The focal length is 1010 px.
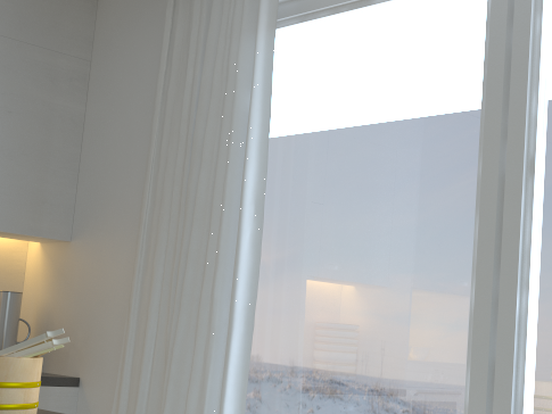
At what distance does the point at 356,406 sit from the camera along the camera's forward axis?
3.34 m

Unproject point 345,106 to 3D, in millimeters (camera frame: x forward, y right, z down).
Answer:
(3594, 249, -360)

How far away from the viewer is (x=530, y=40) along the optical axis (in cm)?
300

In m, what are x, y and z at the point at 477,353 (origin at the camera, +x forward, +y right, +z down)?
(2.97, 0.60, 0.44)

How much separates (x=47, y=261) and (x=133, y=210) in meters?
0.71

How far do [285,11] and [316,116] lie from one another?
18.4 inches

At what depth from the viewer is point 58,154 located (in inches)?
183

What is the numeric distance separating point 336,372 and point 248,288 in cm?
46

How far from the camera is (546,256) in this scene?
9.44 feet

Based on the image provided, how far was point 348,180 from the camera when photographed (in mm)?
3524

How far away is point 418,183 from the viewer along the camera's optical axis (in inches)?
129

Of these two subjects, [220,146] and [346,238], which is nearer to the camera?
[346,238]

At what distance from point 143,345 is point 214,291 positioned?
46 cm

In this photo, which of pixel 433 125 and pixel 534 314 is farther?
pixel 433 125

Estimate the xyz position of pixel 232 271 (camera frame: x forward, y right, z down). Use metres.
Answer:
(3.70, -0.16, 0.24)

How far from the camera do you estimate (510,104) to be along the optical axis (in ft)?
9.89

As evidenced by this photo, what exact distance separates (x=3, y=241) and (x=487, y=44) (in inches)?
106

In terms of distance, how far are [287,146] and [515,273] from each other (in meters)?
1.18

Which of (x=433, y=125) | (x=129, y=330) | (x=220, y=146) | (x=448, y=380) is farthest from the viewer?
(x=129, y=330)

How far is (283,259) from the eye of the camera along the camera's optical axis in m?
3.71

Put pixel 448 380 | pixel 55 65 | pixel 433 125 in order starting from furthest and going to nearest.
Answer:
pixel 55 65
pixel 433 125
pixel 448 380

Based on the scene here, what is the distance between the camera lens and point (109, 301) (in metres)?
4.35
